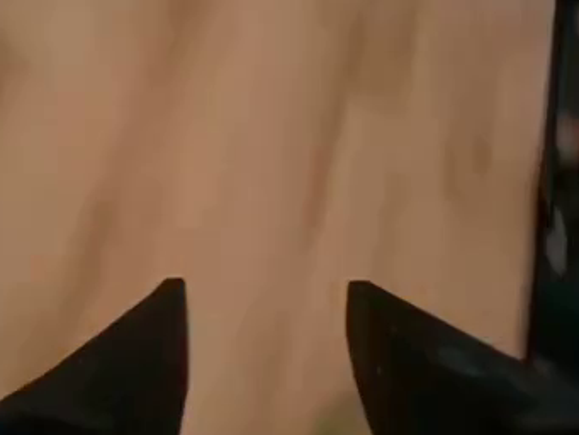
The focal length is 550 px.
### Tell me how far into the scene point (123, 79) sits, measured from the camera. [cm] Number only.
32.2

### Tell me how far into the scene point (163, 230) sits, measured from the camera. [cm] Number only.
31.6

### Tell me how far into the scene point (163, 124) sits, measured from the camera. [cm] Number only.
33.0

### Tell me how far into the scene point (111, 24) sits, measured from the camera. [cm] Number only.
32.6

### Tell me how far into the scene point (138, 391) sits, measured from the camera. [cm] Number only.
6.5

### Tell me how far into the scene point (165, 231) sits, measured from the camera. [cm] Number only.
31.7

